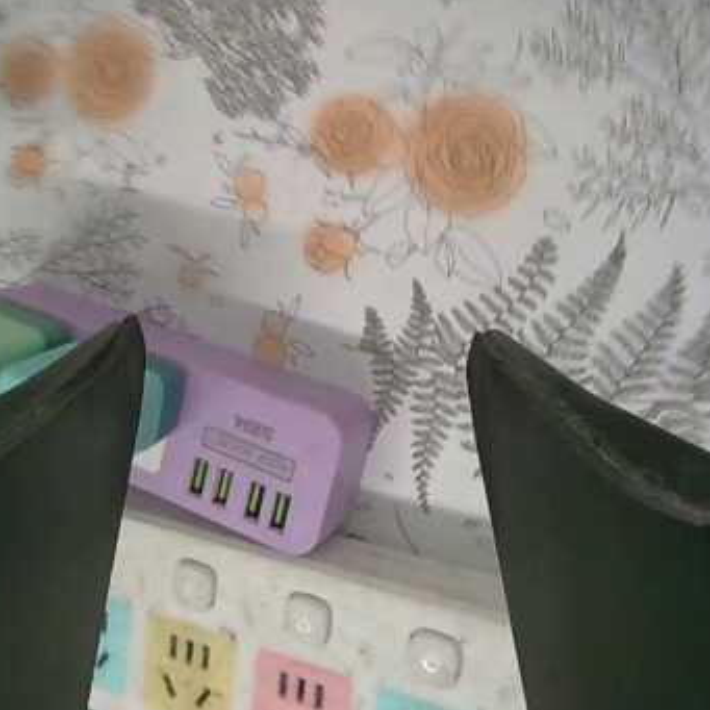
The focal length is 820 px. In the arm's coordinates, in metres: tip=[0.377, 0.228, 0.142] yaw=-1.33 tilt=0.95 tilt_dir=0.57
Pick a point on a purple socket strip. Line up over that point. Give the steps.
Purple socket strip: pixel (261, 457)
Spot straight below the gripper: (473, 302)
Error right in the image ≈ -0.062 m
Error up in the image ≈ -0.051 m
Image right, in the arm's axes = (cos(yaw), sin(yaw)) = (cos(-1.33), sin(-1.33)) = (0.238, -0.971)
Image up, in the arm's axes = (-sin(yaw), cos(yaw)) = (0.971, 0.238)
Move = error right * image right + error up * image up = -0.062 * (0.238, -0.971) + (-0.051) * (0.971, 0.238) = (-0.064, 0.048) m
Goal = tip + move = (0.377, 0.228) + (-0.064, 0.048) = (0.313, 0.276) m
Distance to move = sqrt((-0.064)^2 + 0.048^2) = 0.080 m
Lined up already (within 0.02 m)? 0.080 >= 0.02, so no
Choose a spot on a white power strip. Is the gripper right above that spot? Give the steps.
White power strip: pixel (382, 617)
Spot straight below the gripper: (473, 302)
Error right in the image ≈ -0.020 m
Error up in the image ≈ -0.096 m
Image right, in the arm's axes = (cos(yaw), sin(yaw)) = (cos(-1.33), sin(-1.33)) = (0.238, -0.971)
Image up, in the arm's axes = (-sin(yaw), cos(yaw)) = (0.971, 0.238)
Move = error right * image right + error up * image up = -0.020 * (0.238, -0.971) + (-0.096) * (0.971, 0.238) = (-0.098, -0.003) m
Goal = tip + move = (0.377, 0.228) + (-0.098, -0.003) = (0.279, 0.225) m
Distance to move = sqrt((-0.098)^2 + (-0.003)^2) = 0.098 m
Lined up (within 0.02 m)? 0.098 >= 0.02, so no
